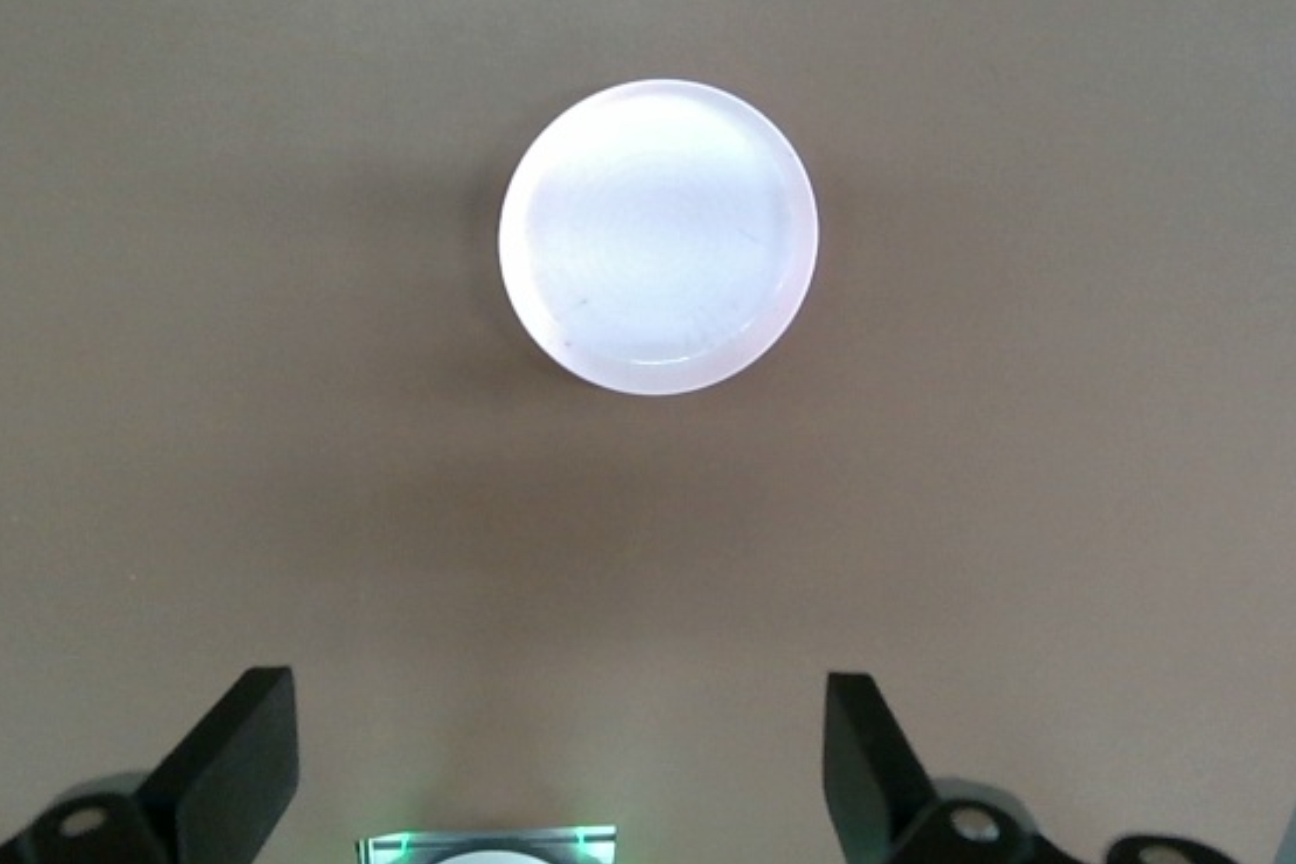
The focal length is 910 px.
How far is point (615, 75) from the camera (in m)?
0.504
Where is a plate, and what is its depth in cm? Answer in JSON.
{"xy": [657, 220], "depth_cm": 53.0}
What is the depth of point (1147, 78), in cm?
52.8
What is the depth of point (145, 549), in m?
0.572
